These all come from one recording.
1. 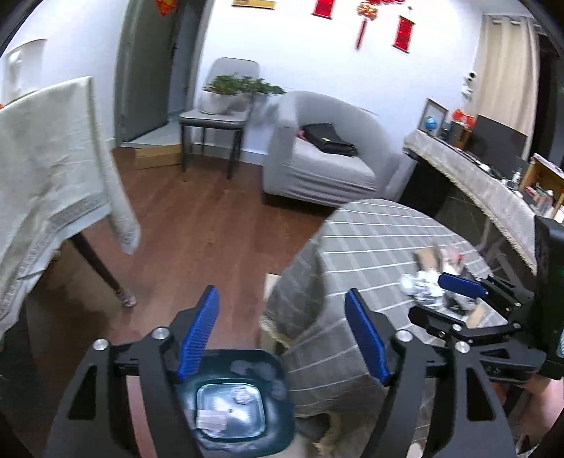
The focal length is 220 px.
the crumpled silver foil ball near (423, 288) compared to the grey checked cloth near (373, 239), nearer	crumpled silver foil ball
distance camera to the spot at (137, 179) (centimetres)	125
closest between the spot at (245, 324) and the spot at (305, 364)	spot at (305, 364)
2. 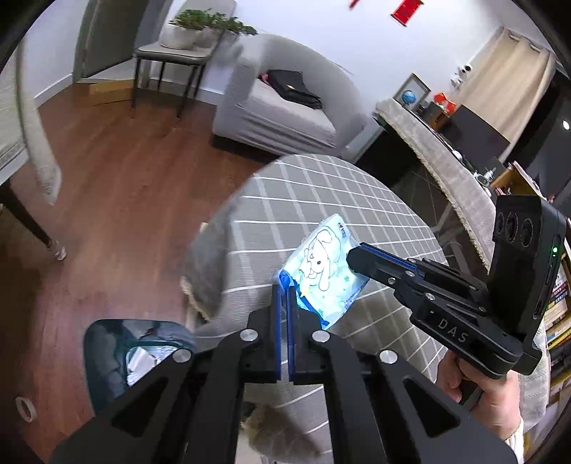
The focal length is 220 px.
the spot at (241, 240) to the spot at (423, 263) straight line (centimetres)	16
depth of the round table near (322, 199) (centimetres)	29
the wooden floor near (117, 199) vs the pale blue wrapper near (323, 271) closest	pale blue wrapper
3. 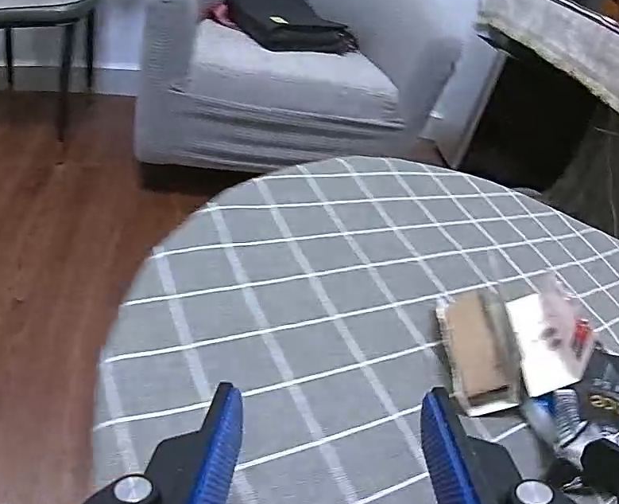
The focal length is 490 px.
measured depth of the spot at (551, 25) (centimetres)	122
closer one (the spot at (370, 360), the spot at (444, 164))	spot at (370, 360)
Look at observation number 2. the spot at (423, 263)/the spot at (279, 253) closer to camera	spot at (423, 263)
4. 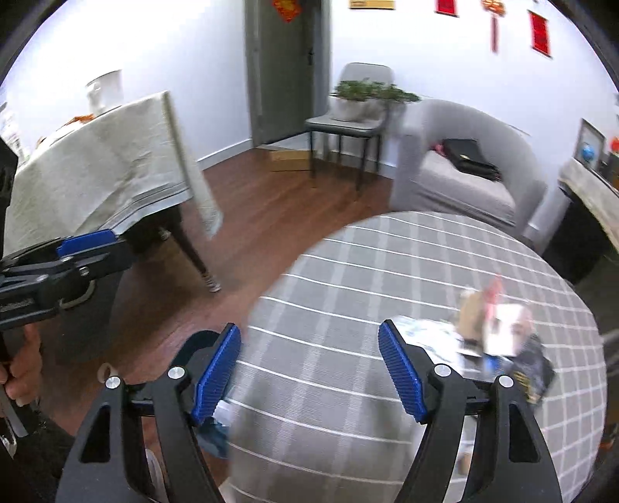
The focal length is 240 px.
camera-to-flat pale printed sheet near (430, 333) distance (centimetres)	14
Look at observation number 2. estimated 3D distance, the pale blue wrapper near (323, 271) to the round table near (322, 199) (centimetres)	16
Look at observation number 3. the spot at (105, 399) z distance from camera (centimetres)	19
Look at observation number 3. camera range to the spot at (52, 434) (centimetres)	66
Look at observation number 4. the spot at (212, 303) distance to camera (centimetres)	85
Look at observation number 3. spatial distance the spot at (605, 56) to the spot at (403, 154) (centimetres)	61
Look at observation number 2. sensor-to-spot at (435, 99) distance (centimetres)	124
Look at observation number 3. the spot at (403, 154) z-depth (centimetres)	118
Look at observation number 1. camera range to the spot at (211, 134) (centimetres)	161
